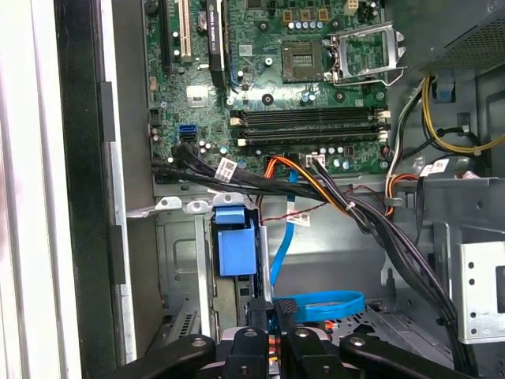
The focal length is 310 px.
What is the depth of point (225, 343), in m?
0.113
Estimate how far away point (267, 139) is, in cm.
30.1
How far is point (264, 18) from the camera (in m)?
0.318
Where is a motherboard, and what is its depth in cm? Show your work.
Position in the image: (242, 88)
Edges: (147, 87), (385, 87)
Apparent size = 385 − 147 = 238 px
Real size ≈ 24.3 cm
Distance from the camera = focal length × real size ÷ apparent size = 310 × 24.3 ÷ 238 = 31.7 cm
